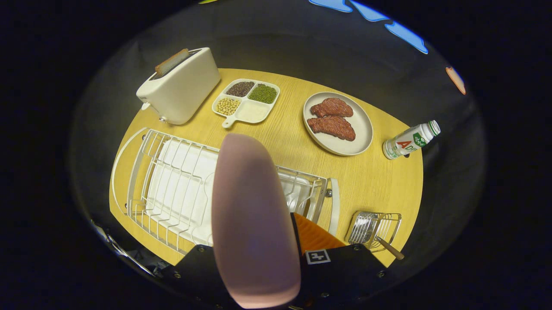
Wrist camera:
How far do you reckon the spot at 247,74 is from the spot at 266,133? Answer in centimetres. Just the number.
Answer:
27.9
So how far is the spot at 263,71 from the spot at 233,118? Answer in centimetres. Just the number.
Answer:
26.1
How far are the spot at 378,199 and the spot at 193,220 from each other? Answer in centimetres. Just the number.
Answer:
43.3
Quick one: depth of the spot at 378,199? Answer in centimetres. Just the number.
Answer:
28.3
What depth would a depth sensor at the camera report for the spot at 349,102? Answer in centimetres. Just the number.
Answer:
35.1
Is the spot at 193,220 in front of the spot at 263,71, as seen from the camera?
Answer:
Yes
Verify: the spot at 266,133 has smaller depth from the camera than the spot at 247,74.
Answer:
Yes
